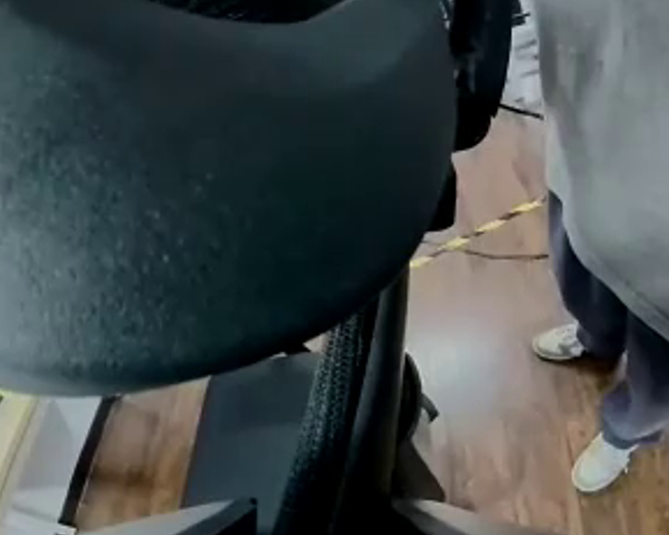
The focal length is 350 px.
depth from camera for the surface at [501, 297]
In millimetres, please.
1250 mm
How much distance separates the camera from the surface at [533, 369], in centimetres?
100 cm
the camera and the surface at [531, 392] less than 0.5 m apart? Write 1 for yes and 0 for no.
0
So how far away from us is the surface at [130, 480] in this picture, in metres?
1.38 m
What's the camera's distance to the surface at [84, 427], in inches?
65 in
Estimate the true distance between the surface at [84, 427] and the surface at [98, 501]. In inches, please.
19 in
